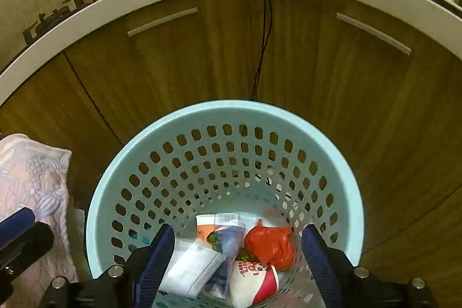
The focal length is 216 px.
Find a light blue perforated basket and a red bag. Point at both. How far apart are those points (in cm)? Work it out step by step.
Light blue perforated basket: at (226, 143), depth ≈ 29.3 cm
Red bag: at (270, 246), depth ≈ 32.2 cm
Offset in the image plane ≈ 16.7 cm
Depth offset = 32.2 - 29.3 = 2.9 cm
Distance = √(offset in the image plane² + depth offset²) = √(16.7² + 2.9²) = 16.9 cm
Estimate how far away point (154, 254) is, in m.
0.088
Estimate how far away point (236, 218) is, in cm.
41.1
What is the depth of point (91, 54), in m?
0.288
